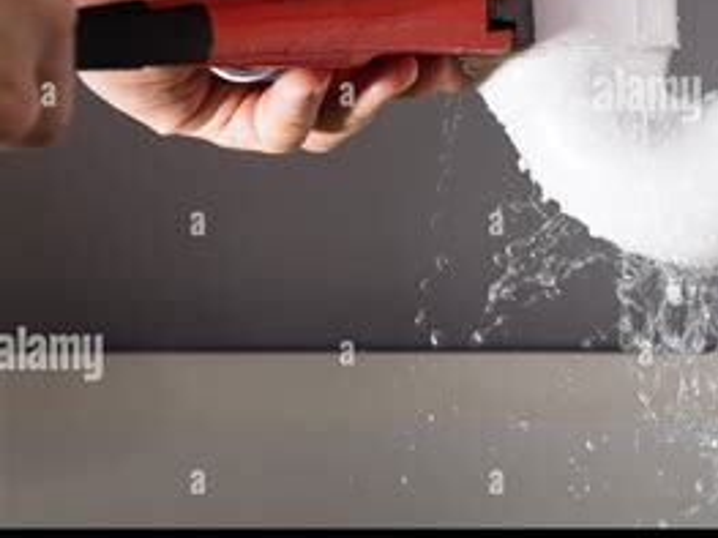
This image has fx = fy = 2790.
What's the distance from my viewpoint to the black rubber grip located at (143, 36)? About 66.6 centimetres from the camera.
